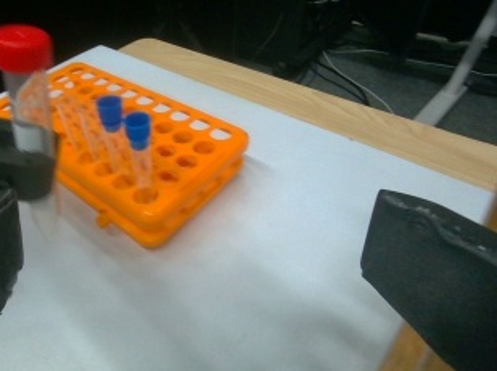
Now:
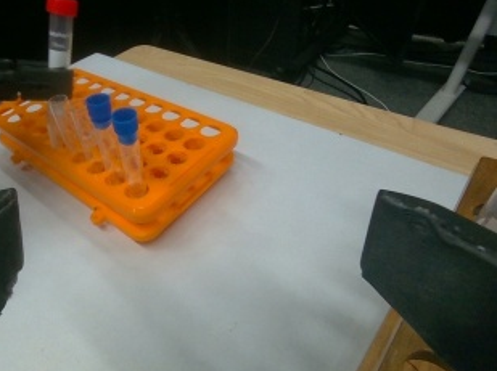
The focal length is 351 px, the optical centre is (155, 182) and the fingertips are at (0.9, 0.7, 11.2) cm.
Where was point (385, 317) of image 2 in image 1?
[397, 332]
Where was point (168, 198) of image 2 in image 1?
[177, 203]
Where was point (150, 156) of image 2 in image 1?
[159, 159]
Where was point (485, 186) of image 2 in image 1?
out of view
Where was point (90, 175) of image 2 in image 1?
[98, 177]
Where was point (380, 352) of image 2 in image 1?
out of view
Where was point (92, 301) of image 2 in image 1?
[98, 307]
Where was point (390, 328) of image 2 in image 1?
[405, 346]
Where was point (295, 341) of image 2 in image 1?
[305, 356]
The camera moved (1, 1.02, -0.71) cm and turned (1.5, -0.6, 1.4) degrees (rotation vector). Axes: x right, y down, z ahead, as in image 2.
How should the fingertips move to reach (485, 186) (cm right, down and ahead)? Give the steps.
Match in image 1: out of view, so can't triangulate
Estimated depth ≈ 17.2 cm
Right of the camera = (x − centre x) × depth ÷ focal length = (485 − 155) × 17.2 ÷ 351 = 16.2 cm
Down from the camera = (y − centre y) × depth ÷ focal length = (186 − 182) × 17.2 ÷ 351 = 0.2 cm
Offset = (right, down, depth) − fingertips = (16.2, 0.2, 17.2) − (0.9, 0.7, 11.2) = (15.3, -0.5, 6.0) cm
Between the fingers? no
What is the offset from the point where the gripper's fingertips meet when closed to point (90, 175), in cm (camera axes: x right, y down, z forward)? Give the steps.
Match in image 1: (98, 177)
Lens distortion: small
Without the rotation = (98, 177) rotated by (-1.5, 0.6, -1.4) degrees = (102, 188)
Disparity in y = 188 − 175 = 13 px
Pixels from centre = 188 − 182 = 6 px
Depth = (focal length × move down − pixels from centre × move ahead) ÷ disparity = (351 × 1.02 − 6 × (-0.71)) ÷ 13 = (358.02 − (-4.26)) ÷ 13 = 362.28 ÷ 13 = 27.9 cm
Right of the camera = (x − centre x) × depth ÷ focal length = (90 − 155) × 27.9 ÷ 351 = -5.2 cm
Down from the camera = (y − centre y) × depth ÷ focal length = (175 − 182) × 27.9 ÷ 351 = -0.6 cm
Offset = (right, down, depth) − fingertips = (-5.2, -0.6, 27.9) − (0.9, 0.7, 11.2) = (-6.1, -1.3, 16.7) cm
Between the fingers? no
